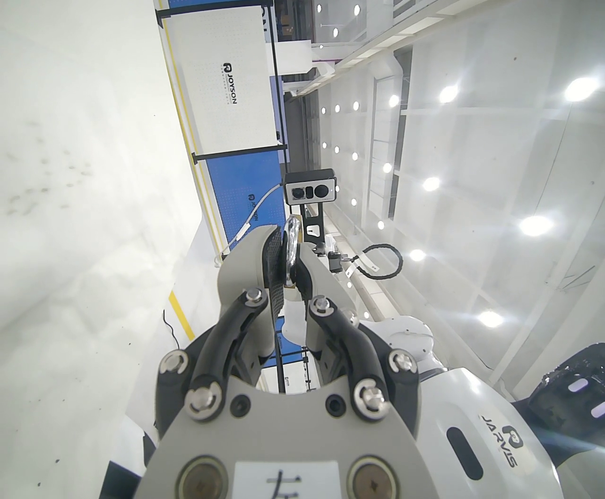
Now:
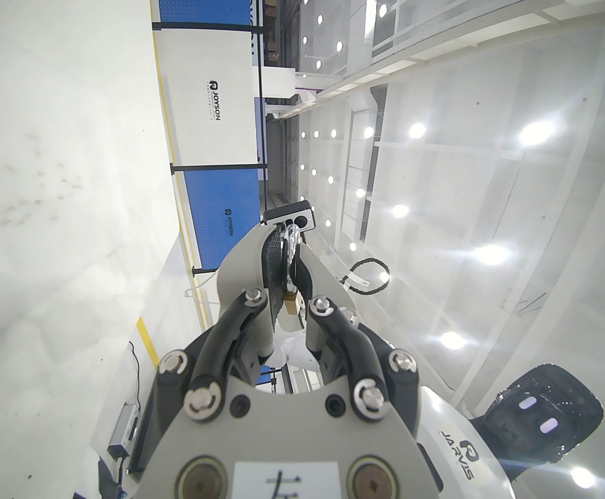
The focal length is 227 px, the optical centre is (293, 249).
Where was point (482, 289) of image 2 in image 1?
[524, 264]
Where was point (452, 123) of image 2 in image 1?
[487, 82]
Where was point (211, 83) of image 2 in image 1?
[225, 65]
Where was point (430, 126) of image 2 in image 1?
[462, 88]
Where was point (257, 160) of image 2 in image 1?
[277, 142]
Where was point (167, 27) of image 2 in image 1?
[176, 13]
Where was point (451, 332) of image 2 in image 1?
[489, 311]
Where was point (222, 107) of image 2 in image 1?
[238, 89]
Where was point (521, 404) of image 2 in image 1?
[570, 387]
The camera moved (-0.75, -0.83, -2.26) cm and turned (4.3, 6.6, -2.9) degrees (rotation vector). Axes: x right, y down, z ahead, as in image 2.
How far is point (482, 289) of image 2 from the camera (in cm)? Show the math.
Same point in image 1: (524, 264)
Lens distortion: too large to triangulate
Depth by eye ≈ 356.1 cm
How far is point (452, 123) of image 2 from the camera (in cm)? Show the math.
Same point in image 1: (487, 82)
Lens distortion: too large to triangulate
Depth by eye ≈ 355.9 cm
